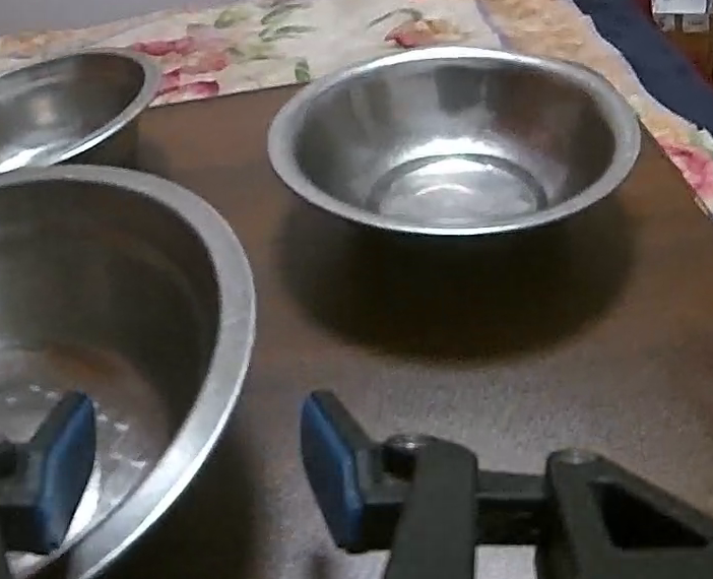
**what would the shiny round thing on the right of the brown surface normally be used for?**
holding or mixing food

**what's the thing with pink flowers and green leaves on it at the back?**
floral-patterned fabric

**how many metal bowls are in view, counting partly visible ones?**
There are three metal bowls in view.

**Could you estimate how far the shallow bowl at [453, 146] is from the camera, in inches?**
11.9

